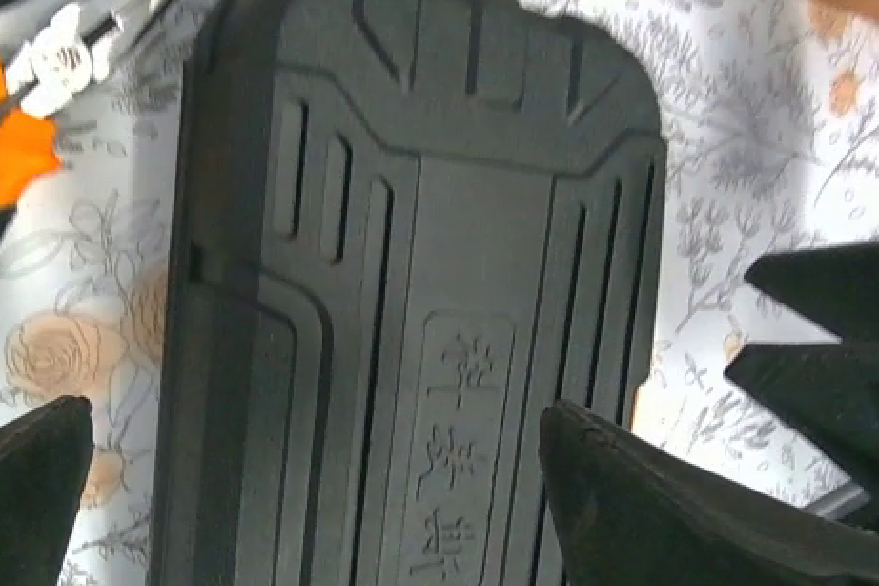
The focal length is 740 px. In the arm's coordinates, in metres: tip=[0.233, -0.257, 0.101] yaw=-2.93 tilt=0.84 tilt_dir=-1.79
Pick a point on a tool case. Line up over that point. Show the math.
Tool case: at (422, 167)
Where the gripper would land: (267, 387)
Gap right in the image: about 0.041 m
Gap up in the image: about 0.052 m
Image right, in the arm's axes = (cos(yaw), sin(yaw)) = (cos(-2.93), sin(-2.93)) = (-0.978, -0.210)
Image up, in the arm's axes = (-sin(yaw), cos(yaw)) = (0.210, -0.978)
Move = gap right * image right + gap up * image up = 0.041 * (-0.978, -0.210) + 0.052 * (0.210, -0.978) = (-0.029, -0.059) m
New position = tip + move = (0.233, -0.257) + (-0.029, -0.059) = (0.204, -0.316) m
Distance to move = sqrt((-0.029)^2 + (-0.059)^2) = 0.066 m
Already lined up (within 0.02 m)? 0.066 >= 0.02, so no
